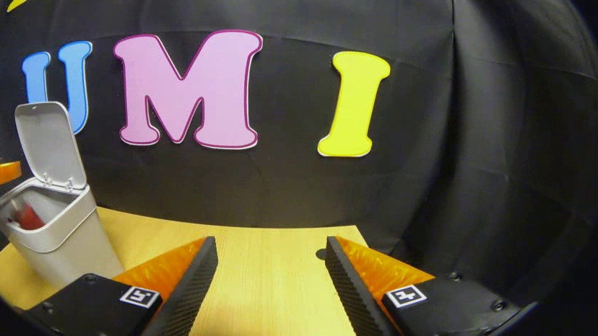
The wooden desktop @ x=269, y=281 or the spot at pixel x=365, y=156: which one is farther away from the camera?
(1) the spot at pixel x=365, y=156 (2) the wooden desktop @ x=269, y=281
(1)
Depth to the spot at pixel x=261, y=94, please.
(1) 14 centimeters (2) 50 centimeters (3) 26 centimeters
(2)
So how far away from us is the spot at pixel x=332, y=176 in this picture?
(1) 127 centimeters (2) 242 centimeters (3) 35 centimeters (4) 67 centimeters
(4)
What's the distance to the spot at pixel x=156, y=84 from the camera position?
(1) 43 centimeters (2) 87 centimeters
(1)
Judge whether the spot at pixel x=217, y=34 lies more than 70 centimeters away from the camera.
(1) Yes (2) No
(2)
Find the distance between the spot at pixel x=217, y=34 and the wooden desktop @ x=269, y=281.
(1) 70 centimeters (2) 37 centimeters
(1)
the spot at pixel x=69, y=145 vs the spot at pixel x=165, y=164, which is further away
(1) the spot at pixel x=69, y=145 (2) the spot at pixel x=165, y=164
(2)
